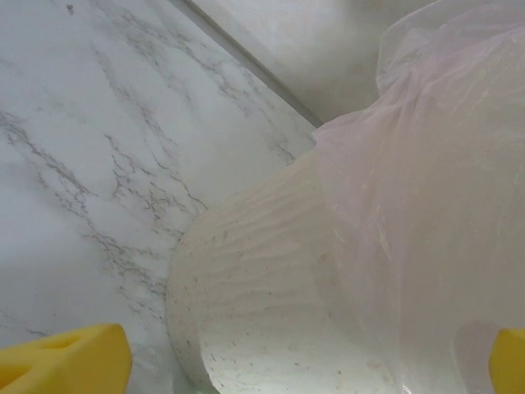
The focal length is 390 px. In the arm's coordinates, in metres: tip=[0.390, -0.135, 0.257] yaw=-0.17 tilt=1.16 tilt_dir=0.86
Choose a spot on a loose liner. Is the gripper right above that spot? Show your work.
Loose liner: at (466, 187)
Going straight down, the gripper lands at: (15, 365)
Offset right in the image ≈ 0.067 m
Offset up in the image ≈ 0.063 m
Image right, in the arm's axes = (cos(yaw), sin(yaw)) = (cos(-0.17), sin(-0.17)) = (0.986, -0.169)
Image up, in the arm's axes = (-sin(yaw), cos(yaw)) = (0.169, 0.986)
Move = offset right · image right + offset up · image up = 0.067 · (0.986, -0.169) + 0.063 · (0.169, 0.986) = (0.077, 0.051) m
Goal = tip + move = (0.390, -0.135) + (0.077, 0.051) = (0.467, -0.084) m
Distance to move = √(0.077² + 0.051²) = 0.092 m
Lined up (within 0.02 m)? 0.092 ≥ 0.02, so no
